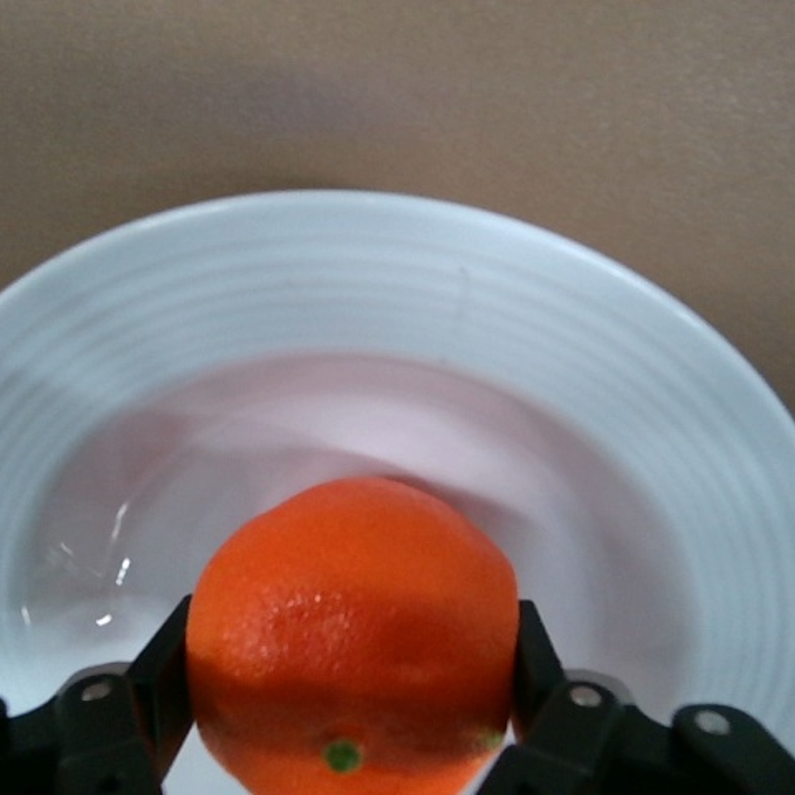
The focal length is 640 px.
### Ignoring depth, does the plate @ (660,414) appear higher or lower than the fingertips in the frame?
higher

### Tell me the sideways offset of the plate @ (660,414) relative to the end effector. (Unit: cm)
right: 6.4 cm

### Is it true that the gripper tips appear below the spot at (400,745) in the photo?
no

